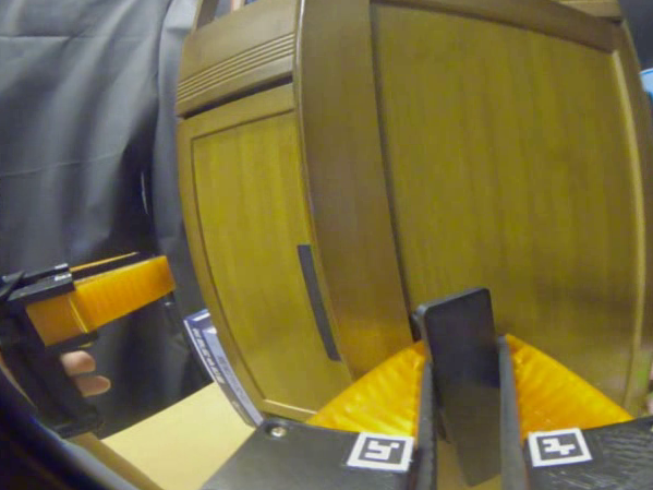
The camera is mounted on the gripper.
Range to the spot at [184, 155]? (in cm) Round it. 46
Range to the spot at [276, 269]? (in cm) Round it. 42
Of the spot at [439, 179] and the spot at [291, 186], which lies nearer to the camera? spot at [439, 179]
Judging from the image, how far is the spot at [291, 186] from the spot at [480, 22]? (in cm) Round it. 27
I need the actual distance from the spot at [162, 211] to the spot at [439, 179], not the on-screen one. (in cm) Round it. 94
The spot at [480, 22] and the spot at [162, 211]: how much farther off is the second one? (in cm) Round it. 79
